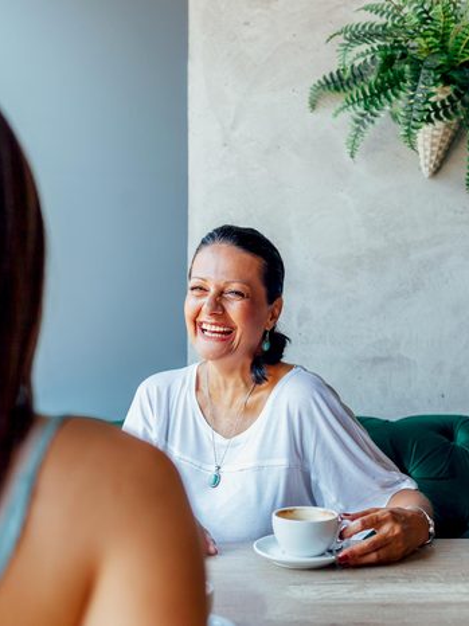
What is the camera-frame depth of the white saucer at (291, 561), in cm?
142.7
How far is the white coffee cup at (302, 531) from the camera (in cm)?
142.9
